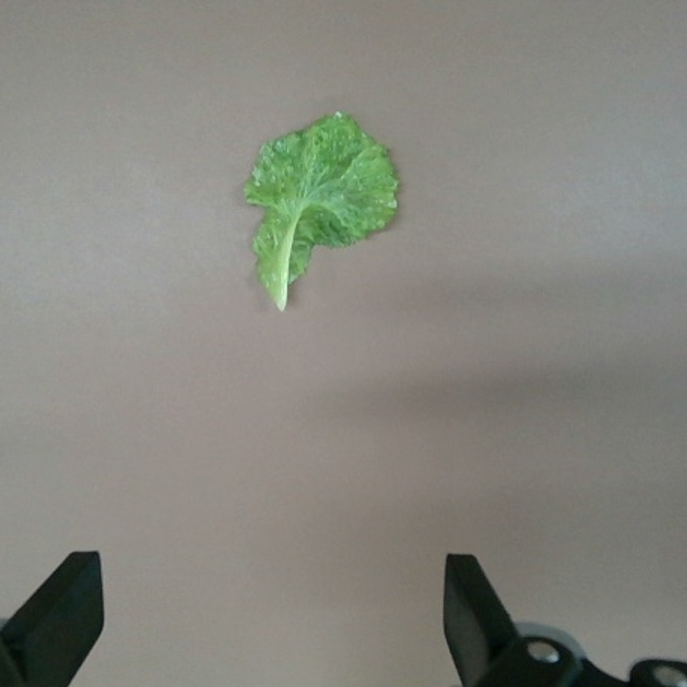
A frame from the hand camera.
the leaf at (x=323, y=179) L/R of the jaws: Right
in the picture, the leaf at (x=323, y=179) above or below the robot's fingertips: Above
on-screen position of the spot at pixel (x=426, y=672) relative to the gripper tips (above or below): Below
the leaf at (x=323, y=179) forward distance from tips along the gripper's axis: 36 centimetres
